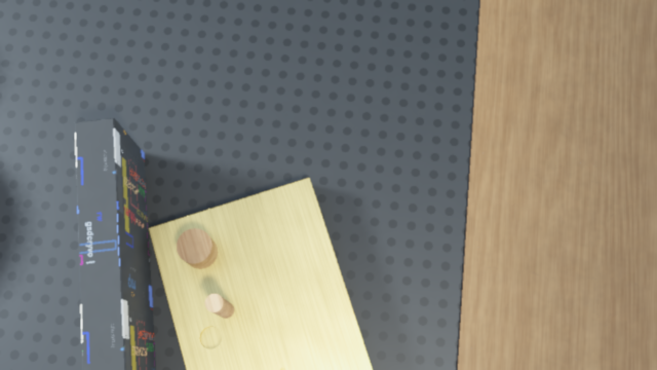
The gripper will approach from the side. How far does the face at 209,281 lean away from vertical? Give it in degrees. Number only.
90
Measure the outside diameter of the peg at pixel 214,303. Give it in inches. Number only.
0.5
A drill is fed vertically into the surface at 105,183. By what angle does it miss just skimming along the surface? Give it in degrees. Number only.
90
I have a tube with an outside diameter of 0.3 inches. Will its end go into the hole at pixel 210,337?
Yes
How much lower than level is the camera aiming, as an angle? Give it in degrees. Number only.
76
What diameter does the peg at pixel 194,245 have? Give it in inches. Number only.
1.0
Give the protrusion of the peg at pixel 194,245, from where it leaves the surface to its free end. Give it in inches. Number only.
1.1
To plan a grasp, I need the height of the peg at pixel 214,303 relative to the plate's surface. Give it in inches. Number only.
2.3
